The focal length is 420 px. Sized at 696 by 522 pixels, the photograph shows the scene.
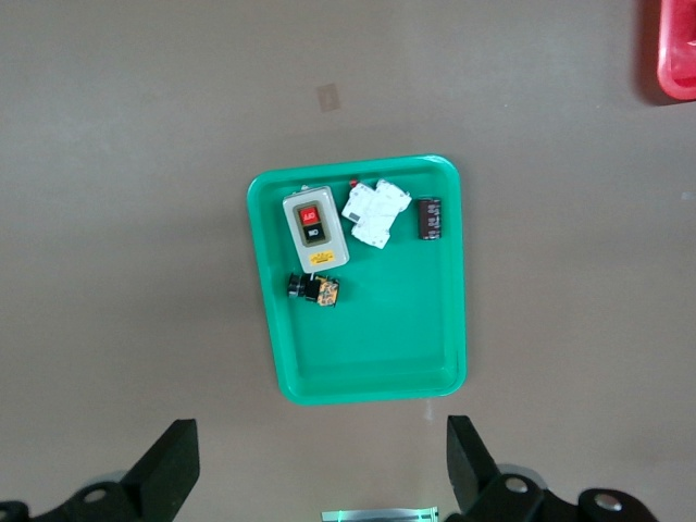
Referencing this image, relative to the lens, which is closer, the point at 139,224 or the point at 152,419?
the point at 139,224

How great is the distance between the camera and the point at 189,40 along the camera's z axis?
0.50 meters

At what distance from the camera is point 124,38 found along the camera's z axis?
50.4 centimetres

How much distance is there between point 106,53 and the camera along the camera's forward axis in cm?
51.0

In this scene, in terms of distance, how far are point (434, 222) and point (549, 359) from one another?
0.27 meters

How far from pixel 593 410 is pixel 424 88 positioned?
51.9cm

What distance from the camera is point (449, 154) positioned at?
1.729 ft

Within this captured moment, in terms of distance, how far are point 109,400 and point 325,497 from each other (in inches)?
14.83

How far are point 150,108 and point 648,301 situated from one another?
0.70 m

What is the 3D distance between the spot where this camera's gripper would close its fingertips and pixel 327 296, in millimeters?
395

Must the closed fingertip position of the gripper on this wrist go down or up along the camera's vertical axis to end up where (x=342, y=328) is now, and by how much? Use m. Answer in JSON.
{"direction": "down", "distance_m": 0.027}

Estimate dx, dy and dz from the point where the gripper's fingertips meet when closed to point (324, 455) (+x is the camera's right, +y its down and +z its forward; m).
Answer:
(-0.032, 0.236, 0.498)

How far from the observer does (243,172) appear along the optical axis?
543mm

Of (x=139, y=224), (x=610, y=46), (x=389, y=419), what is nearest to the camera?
(x=610, y=46)

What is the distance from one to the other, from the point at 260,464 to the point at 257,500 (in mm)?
74

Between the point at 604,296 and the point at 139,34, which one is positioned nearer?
the point at 139,34

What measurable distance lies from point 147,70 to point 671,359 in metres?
0.80

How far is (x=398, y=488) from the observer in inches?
26.57

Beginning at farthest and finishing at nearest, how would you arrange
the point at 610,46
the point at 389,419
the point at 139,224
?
1. the point at 389,419
2. the point at 139,224
3. the point at 610,46

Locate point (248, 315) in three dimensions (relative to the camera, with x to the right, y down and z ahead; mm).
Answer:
(-146, 71, 600)

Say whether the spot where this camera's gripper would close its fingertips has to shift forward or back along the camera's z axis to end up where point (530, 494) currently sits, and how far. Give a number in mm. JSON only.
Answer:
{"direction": "back", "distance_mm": 65}

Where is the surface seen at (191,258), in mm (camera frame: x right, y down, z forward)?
(-220, -10, 579)

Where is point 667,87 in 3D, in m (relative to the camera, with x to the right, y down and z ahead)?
(0.361, -0.204, 0.478)

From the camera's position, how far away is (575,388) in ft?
2.01

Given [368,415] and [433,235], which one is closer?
[433,235]

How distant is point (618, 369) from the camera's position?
59.9 cm

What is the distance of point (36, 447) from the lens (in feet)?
2.23
